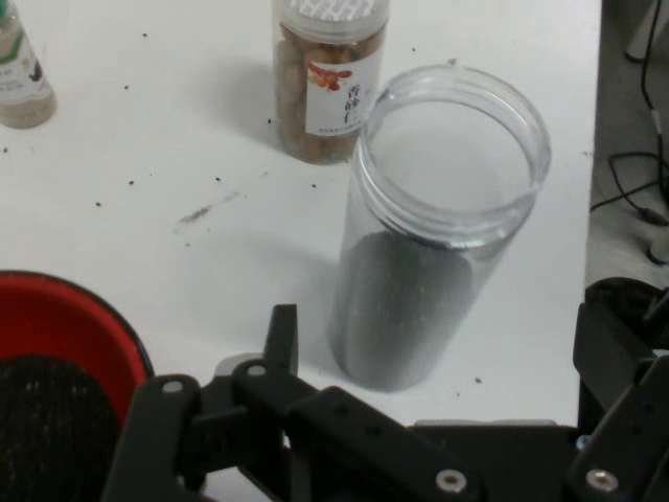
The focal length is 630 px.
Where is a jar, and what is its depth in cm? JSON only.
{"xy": [328, 41], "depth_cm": 32.4}
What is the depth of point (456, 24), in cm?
48.7
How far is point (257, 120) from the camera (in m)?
0.430
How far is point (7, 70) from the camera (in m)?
0.375
